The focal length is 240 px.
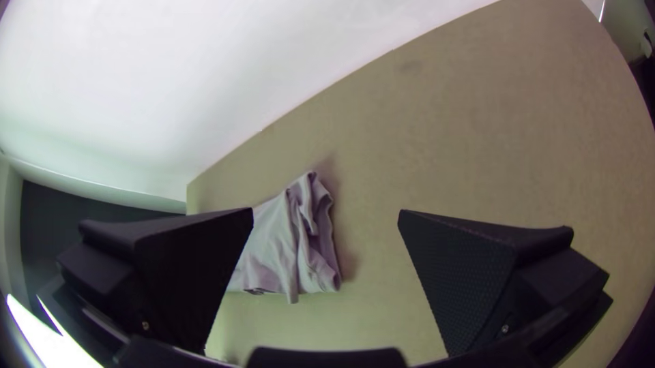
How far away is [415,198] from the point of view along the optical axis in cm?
24.9

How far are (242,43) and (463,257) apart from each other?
0.36m

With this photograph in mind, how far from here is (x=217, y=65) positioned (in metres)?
0.33

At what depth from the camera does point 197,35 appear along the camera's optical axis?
0.885 feet

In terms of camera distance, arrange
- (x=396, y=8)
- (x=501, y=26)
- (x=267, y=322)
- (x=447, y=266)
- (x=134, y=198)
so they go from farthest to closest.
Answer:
(x=134, y=198), (x=267, y=322), (x=396, y=8), (x=501, y=26), (x=447, y=266)

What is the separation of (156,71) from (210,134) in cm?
23.7

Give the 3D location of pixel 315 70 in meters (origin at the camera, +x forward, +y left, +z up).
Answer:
(0.375, 0.018, 0.142)

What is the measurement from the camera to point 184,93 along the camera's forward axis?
1.245ft

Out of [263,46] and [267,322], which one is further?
[267,322]

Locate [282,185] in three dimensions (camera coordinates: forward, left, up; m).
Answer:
(0.408, 0.078, -0.052)

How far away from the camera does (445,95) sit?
24.5cm

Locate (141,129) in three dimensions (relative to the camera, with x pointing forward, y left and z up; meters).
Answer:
(0.450, 0.462, 0.064)

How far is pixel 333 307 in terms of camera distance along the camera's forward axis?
0.934 feet

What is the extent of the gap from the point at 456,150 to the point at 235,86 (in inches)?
14.43

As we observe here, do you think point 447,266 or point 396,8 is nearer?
point 447,266

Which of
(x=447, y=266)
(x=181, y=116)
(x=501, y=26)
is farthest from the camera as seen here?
(x=181, y=116)

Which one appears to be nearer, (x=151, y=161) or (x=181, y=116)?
(x=181, y=116)

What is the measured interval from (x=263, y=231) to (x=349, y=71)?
1.034ft

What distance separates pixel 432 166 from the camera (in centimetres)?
24.3

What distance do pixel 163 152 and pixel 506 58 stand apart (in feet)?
2.62

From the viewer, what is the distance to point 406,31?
0.989ft

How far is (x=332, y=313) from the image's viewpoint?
28.4 centimetres

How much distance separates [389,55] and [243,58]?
0.732ft
